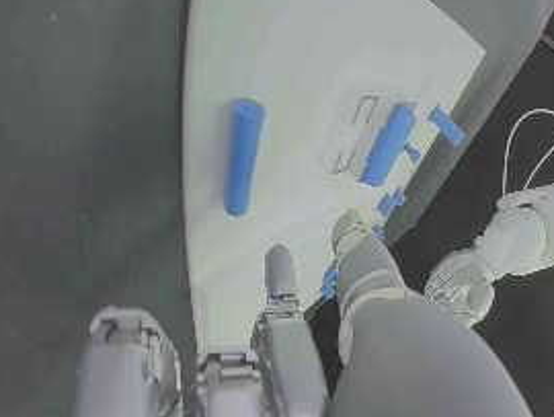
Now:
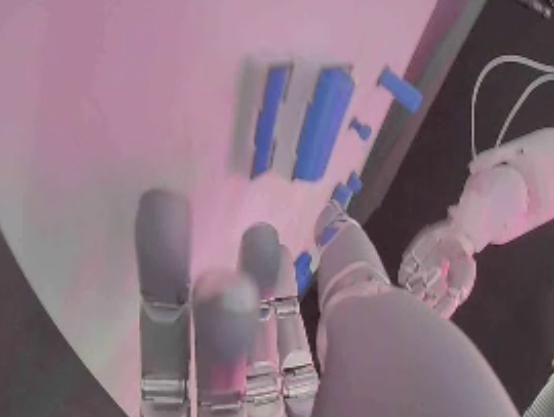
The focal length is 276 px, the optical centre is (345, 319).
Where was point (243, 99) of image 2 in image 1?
[339, 114]
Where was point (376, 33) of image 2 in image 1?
[433, 80]
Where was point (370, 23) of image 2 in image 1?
[429, 72]
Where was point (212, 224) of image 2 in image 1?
[297, 199]
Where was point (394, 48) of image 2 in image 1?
[446, 92]
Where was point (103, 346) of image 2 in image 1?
[204, 263]
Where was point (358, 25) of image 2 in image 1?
[420, 73]
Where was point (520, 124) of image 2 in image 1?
[548, 172]
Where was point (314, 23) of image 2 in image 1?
[392, 70]
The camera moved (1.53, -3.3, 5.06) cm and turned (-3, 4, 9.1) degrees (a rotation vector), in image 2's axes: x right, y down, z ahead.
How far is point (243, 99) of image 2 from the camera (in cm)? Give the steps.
Match in image 1: (339, 114)
Lens distortion: too large to triangulate
Depth by eye ≈ 11.3 cm
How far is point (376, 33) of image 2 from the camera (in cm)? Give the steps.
Match in image 1: (433, 80)
Lens distortion: too large to triangulate
Depth by eye ≈ 17.7 cm
